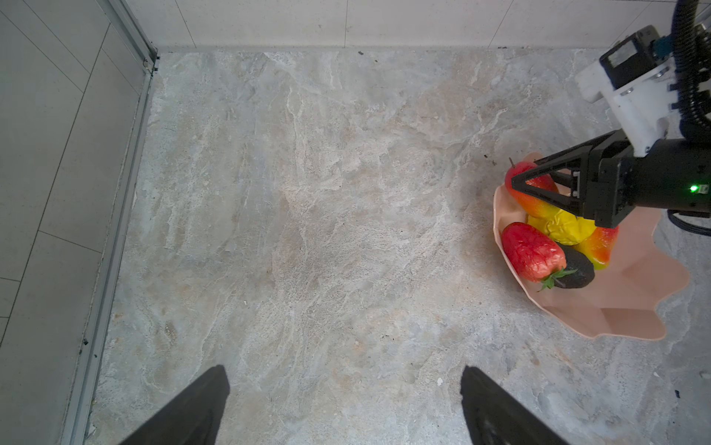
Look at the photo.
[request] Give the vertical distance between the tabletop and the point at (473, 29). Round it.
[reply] 3 cm
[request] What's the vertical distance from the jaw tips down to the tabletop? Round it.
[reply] 24 cm
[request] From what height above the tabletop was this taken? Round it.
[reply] 34 cm
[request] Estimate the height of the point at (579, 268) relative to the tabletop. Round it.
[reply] 4 cm
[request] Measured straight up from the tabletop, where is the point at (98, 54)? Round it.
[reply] 5 cm
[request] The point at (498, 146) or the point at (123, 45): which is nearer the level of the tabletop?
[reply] the point at (498, 146)
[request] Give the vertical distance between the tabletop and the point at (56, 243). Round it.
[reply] 3 cm
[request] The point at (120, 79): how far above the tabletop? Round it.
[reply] 2 cm
